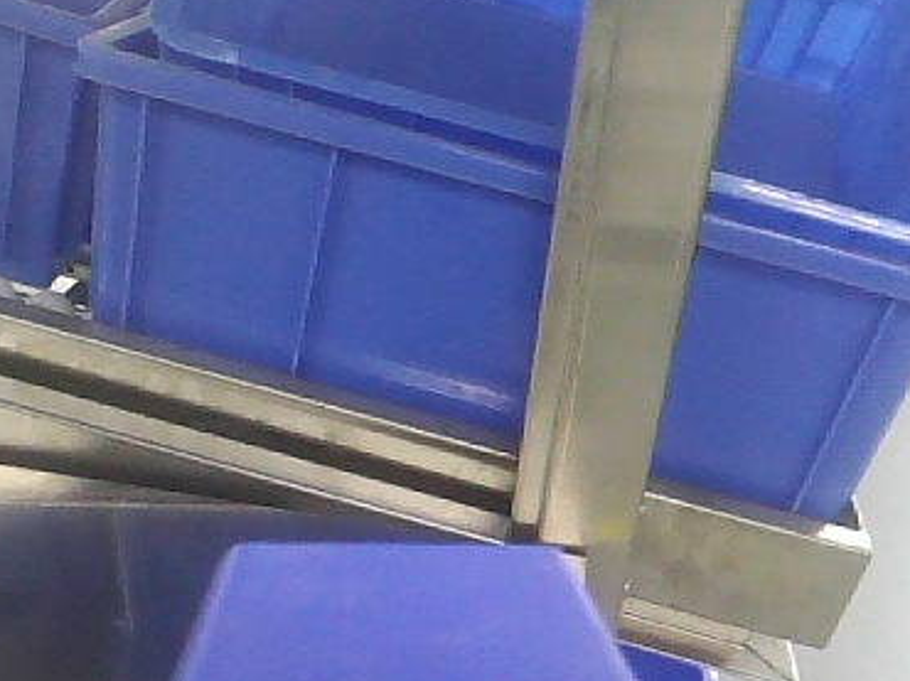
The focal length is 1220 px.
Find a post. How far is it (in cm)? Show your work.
Position in the image: (628, 249)
Opposite edges: (551, 246), (691, 274)
Span in pixels = sqrt((691 - 551)^2 + (274 - 246)^2) = 143 px
Physical span ≈ 6.2 cm
Depth = focal length * physical span / span in pixels = 1220 * 6.2 / 143 = 52.9 cm
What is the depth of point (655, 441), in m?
0.57
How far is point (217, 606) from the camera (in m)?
0.11
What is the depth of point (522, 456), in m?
0.59
